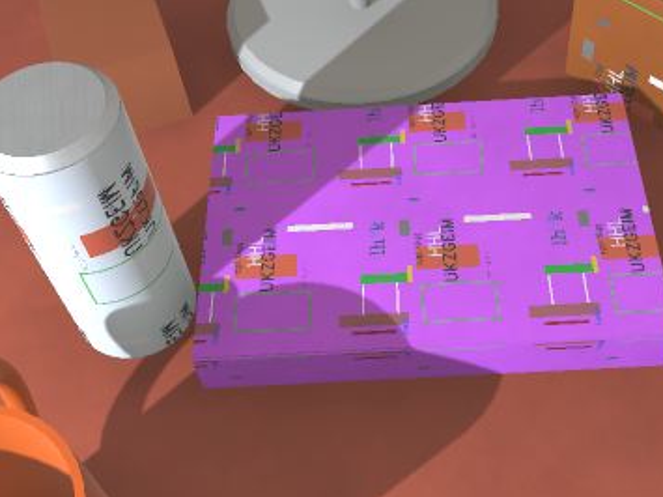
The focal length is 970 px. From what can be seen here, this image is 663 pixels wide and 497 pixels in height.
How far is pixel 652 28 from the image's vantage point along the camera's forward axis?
1.450ft

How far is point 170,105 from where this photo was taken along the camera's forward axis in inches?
19.96

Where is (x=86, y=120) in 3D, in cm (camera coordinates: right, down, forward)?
(-8.3, -4.4, 33.5)

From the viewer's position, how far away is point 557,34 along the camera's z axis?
528 mm

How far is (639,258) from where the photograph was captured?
0.409 meters

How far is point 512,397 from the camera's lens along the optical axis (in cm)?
40.5

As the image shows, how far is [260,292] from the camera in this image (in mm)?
418

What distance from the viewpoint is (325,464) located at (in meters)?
0.397

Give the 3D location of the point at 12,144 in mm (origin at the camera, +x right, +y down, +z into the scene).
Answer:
(-107, -35, 332)

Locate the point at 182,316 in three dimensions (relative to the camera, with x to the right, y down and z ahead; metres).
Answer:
(-0.065, 0.030, 0.429)

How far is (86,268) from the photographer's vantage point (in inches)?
14.71

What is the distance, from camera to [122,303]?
39.6 centimetres
